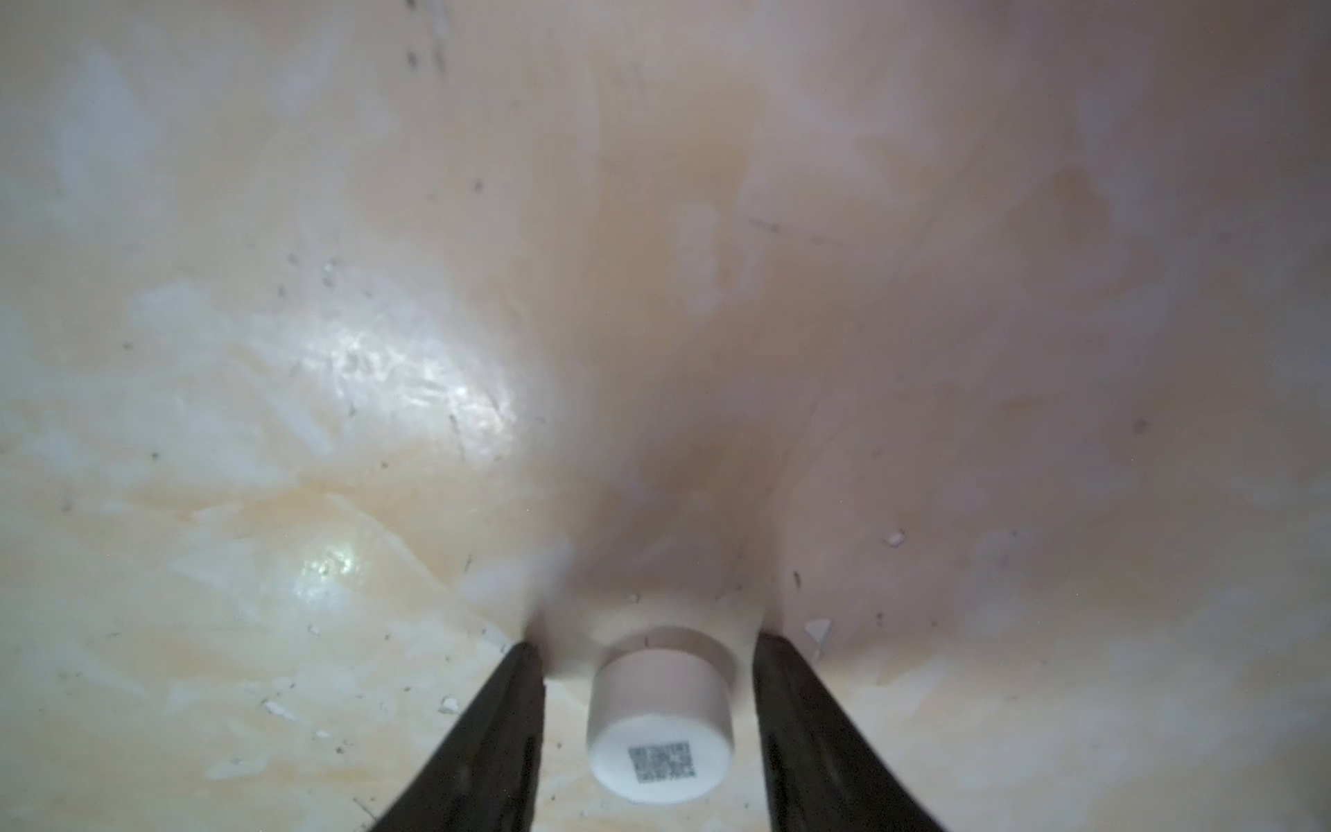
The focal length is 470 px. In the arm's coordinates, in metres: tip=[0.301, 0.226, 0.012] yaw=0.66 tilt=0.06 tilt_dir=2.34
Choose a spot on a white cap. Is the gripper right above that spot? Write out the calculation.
White cap: pixel (660, 720)
Going straight down, the gripper lands at: (652, 666)
Error right in the picture ≈ 0.001 m
Error up in the picture ≈ 0.003 m
Picture right, in the arm's axes = (cos(yaw), sin(yaw)) = (cos(0.66), sin(0.66)) = (0.790, 0.613)
Picture up, in the arm's axes = (-sin(yaw), cos(yaw)) = (-0.613, 0.790)
Move = error right × picture right + error up × picture up = 0.001 × (0.790, 0.613) + 0.003 × (-0.613, 0.790) = (-0.001, 0.003) m
Goal = tip + move = (0.301, 0.226) + (-0.001, 0.003) = (0.300, 0.229) m
Distance to move = √((-0.001)² + 0.003²) = 0.003 m
Lined up (within 0.02 m)? 0.003 < 0.02, so yes
